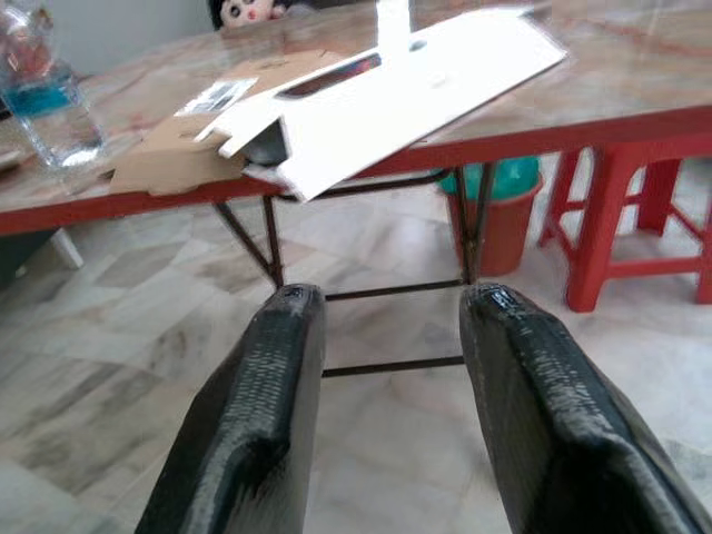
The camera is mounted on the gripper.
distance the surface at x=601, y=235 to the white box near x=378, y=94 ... 32.6 in
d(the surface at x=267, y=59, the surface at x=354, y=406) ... 27.8 in
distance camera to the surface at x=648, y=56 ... 13.7 in
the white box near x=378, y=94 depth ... 11.8 in
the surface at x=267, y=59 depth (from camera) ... 20.3 in
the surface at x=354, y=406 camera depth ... 37.9 in
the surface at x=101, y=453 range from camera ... 38.1 in
